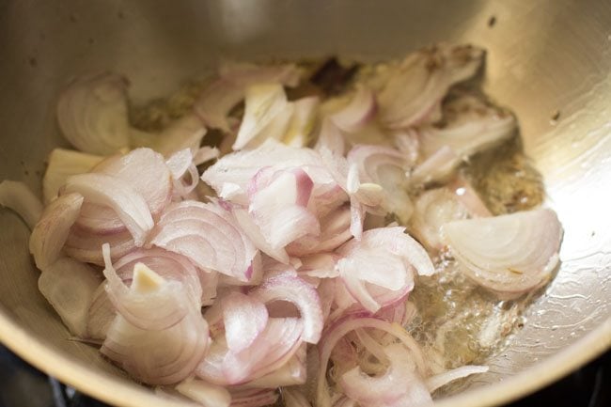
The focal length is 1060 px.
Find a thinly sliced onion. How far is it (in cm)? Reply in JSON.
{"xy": [254, 162], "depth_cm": 31.9}
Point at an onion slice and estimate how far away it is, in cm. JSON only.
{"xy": [507, 249], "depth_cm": 31.8}
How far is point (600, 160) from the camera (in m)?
0.34
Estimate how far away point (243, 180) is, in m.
0.31
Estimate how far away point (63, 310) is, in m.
0.29
